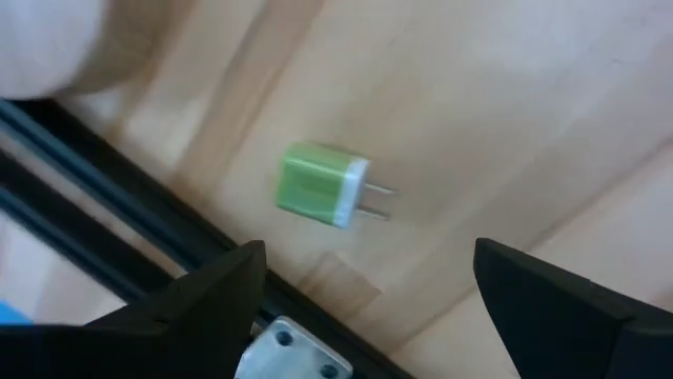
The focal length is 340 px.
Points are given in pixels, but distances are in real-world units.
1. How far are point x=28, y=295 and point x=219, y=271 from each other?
Approx. 28.3 centimetres.
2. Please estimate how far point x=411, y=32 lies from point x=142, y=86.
Approx. 13.4 centimetres.
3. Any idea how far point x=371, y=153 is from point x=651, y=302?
Approx. 14.6 centimetres.
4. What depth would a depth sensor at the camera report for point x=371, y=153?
Approx. 15.9 centimetres.
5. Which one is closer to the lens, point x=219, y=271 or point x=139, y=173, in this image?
Point x=219, y=271.
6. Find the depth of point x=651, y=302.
Approx. 15.6 centimetres.
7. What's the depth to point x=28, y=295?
Approx. 26.0 centimetres.
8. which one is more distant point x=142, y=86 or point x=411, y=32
Point x=142, y=86.
